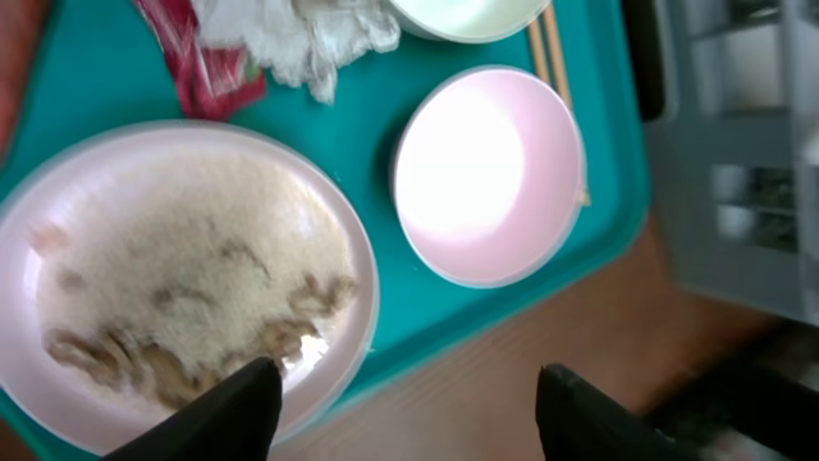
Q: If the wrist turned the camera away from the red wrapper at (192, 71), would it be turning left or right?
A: Right.
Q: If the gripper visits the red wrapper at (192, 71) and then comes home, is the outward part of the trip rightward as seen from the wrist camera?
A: No.
